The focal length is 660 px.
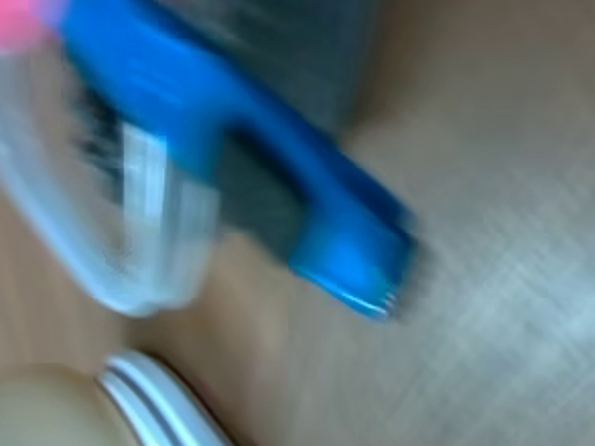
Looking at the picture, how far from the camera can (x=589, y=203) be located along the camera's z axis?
149 mm

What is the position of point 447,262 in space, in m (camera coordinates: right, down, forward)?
(0.045, 0.012, 0.194)

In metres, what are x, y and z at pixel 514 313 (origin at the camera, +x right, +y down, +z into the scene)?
(0.062, 0.026, 0.179)

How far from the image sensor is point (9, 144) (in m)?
0.240

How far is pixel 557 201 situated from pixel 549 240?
0.011m

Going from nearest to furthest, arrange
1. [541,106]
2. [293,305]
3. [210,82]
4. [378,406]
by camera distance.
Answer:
[210,82] → [541,106] → [378,406] → [293,305]

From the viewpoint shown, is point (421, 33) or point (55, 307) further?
point (55, 307)

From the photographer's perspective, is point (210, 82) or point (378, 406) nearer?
point (210, 82)

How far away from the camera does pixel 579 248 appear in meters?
0.155

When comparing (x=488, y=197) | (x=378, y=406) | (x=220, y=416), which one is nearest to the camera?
(x=488, y=197)

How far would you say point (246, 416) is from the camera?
35.5 cm

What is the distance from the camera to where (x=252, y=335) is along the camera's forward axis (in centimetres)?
31.4

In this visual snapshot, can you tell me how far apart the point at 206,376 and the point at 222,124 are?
0.288 m

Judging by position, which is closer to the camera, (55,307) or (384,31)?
(384,31)

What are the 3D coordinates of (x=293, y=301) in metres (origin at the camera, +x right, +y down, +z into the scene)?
(-0.001, 0.032, 0.275)

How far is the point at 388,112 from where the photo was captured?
0.635 feet

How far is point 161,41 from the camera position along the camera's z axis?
11.6 centimetres

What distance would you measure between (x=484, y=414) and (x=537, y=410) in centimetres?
2.3

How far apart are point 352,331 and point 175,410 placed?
172 millimetres

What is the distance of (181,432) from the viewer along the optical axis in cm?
37.5

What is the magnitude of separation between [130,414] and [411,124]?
271mm

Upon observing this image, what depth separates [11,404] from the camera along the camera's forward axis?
0.368 m

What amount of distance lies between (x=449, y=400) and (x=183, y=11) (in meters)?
0.150
